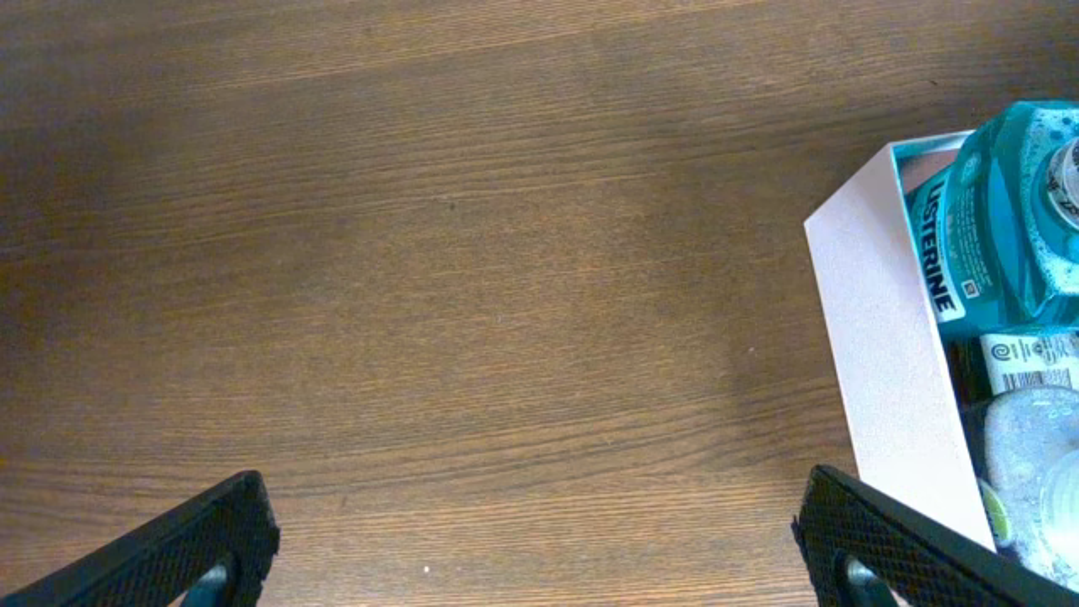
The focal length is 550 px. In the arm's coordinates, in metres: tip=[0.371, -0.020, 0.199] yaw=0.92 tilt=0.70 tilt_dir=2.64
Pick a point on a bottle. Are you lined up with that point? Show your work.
Bottle: pixel (995, 209)
Spot straight below the gripper: (587, 455)
Gap right in the picture ≈ 0.142 m
Gap up in the picture ≈ 0.084 m
Picture right, in the arm's axes = (cos(yaw), sin(yaw)) = (cos(0.92), sin(0.92)) = (0.606, 0.796)
Picture up, in the arm's axes = (-sin(yaw), cos(yaw)) = (-0.796, 0.606)
Move = gap right × picture right + gap up × picture up = 0.142 × (0.606, 0.796) + 0.084 × (-0.796, 0.606) = (0.019, 0.164) m
Goal = tip + move = (0.371, -0.020) + (0.019, 0.164) = (0.390, 0.144) m
Distance to move = √(0.019² + 0.164²) = 0.165 m
Lined up (within 0.02 m)? 0.165 ≥ 0.02, so no
